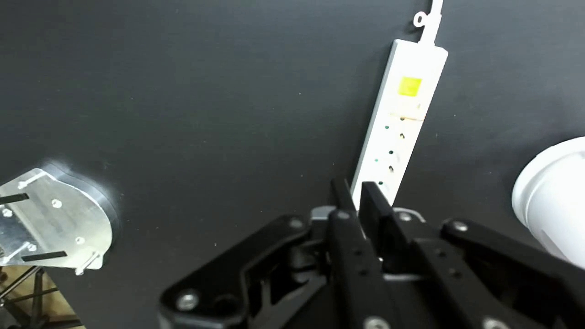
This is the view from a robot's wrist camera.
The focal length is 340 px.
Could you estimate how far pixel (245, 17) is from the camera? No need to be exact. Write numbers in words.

thirty-seven centimetres

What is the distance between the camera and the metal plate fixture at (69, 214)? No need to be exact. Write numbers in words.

fifty-two centimetres

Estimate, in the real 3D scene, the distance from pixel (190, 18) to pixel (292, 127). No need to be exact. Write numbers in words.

seventeen centimetres

